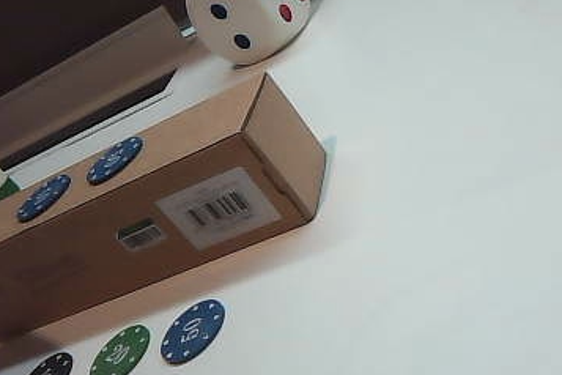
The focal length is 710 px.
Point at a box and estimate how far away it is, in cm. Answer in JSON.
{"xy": [224, 175], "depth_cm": 38.2}
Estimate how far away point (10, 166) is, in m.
0.839
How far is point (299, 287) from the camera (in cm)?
35.7
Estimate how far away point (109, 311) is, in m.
0.444
